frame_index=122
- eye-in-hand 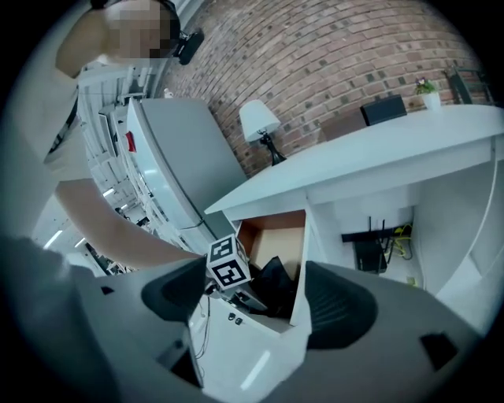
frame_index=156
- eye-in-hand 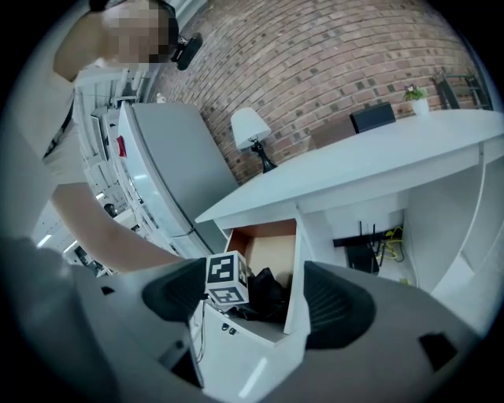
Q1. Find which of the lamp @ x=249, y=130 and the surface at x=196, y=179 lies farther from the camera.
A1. surface at x=196, y=179

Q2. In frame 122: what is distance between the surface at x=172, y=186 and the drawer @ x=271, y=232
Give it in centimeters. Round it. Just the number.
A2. 50

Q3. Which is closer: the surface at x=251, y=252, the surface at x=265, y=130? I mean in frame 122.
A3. surface at x=251, y=252

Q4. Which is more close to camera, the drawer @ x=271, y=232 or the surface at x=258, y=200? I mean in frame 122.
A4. surface at x=258, y=200

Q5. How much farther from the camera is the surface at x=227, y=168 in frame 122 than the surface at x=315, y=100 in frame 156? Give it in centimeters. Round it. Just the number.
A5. 31

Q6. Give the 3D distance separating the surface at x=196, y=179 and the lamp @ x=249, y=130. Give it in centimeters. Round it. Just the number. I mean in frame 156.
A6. 39

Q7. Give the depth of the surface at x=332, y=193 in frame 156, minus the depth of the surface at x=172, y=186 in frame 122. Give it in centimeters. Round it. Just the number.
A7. -30

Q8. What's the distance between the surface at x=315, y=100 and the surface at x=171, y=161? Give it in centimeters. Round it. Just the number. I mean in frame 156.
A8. 84

